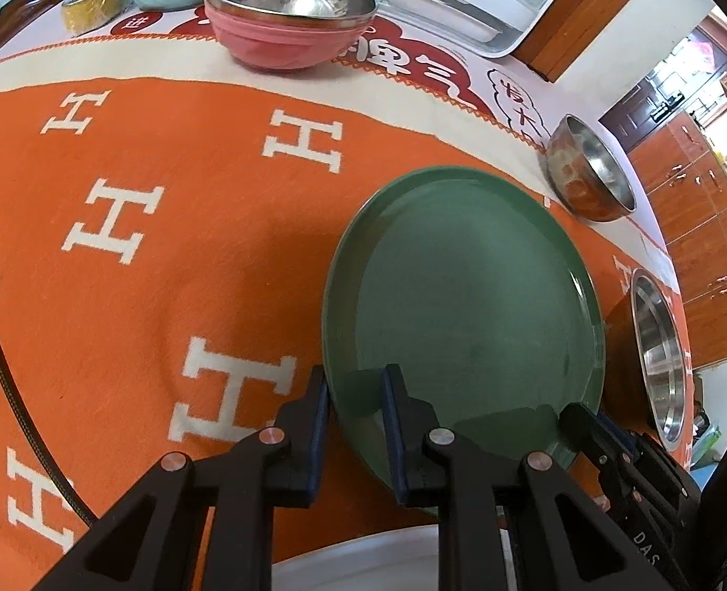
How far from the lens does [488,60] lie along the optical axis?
34.9cm

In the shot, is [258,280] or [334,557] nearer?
[334,557]

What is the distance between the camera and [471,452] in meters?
0.07

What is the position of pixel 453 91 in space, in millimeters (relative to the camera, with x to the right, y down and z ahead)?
(91, -199, 263)

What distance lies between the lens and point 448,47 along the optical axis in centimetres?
31.5

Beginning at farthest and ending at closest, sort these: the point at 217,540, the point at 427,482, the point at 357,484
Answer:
the point at 357,484 > the point at 427,482 > the point at 217,540

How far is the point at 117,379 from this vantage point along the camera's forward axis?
0.10 m

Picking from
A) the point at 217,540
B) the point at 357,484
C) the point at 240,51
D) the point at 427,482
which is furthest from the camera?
the point at 240,51

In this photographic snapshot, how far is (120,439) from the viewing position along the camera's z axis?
0.309ft

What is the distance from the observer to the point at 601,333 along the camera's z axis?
0.536 ft

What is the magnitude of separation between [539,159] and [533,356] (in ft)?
0.72

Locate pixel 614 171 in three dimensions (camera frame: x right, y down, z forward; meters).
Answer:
(0.263, -0.128, 0.243)

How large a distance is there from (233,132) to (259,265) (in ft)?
0.29

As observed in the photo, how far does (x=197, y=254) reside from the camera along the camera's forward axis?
132mm

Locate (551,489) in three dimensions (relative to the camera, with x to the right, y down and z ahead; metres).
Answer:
(0.044, 0.044, 0.055)

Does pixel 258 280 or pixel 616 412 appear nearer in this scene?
pixel 258 280

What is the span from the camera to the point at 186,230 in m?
0.13

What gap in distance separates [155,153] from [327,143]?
10.3 centimetres

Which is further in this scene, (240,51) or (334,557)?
(240,51)

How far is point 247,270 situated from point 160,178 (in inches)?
2.89

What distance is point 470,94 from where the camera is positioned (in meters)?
0.27

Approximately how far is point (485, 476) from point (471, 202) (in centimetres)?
13.4

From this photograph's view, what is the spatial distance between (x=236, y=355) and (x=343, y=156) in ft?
0.42
